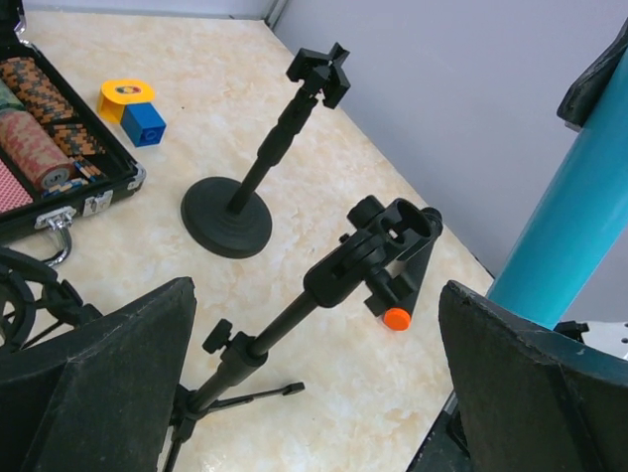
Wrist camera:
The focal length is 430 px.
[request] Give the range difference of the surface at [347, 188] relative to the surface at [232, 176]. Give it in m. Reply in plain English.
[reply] Compared with the surface at [232, 176], the surface at [347, 188] is farther from the lens by 0.120 meters.
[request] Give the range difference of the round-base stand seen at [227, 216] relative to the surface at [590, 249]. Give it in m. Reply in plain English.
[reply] Compared with the surface at [590, 249], the round-base stand seen at [227, 216] is farther from the lens by 0.318 meters.
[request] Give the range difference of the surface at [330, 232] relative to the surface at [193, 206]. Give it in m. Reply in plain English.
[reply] Compared with the surface at [193, 206], the surface at [330, 232] is farther from the lens by 0.119 meters.
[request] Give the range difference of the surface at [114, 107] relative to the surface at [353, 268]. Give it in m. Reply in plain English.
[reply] Compared with the surface at [353, 268], the surface at [114, 107] is farther from the lens by 0.308 meters.
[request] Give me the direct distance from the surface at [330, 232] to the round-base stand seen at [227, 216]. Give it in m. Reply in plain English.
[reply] From the surface at [330, 232] to the round-base stand seen at [227, 216] it is 0.164 meters.
